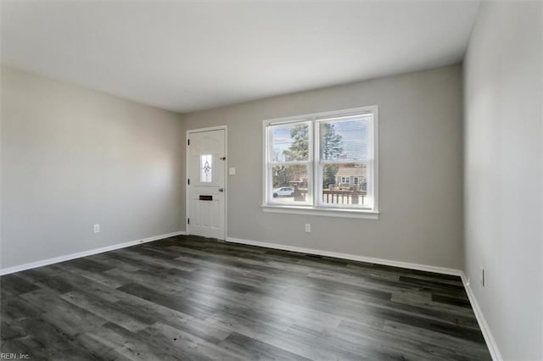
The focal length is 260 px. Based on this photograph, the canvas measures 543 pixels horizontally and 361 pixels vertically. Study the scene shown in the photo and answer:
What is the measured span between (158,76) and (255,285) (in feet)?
9.59

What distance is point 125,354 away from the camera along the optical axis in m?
1.68

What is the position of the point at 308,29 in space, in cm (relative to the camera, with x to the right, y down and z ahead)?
(34, -138, 239)

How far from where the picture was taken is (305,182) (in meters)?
4.16

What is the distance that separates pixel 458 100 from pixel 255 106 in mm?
2893

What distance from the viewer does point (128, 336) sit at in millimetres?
1890

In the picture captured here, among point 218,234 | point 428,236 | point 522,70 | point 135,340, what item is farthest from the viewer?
point 218,234

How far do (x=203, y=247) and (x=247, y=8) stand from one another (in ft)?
11.6

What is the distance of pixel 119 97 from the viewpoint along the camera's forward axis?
14.1 ft

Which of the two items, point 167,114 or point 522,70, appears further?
point 167,114

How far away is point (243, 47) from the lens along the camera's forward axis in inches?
108

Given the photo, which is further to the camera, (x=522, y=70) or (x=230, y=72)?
(x=230, y=72)

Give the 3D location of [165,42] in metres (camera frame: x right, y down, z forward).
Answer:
(-1.07, -1.38, 2.63)

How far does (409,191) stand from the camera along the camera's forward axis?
334 cm

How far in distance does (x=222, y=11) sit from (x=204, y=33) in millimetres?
396

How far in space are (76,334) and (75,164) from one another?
2725mm

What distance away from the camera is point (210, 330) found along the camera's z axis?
1.97 meters

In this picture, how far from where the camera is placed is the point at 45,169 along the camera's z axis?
3488mm

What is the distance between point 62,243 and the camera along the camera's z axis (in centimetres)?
366

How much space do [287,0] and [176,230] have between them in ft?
15.3

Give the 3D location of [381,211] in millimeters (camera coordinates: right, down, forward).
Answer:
(1465, 413, 3494)

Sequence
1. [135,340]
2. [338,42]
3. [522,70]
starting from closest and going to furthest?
[522,70] → [135,340] → [338,42]
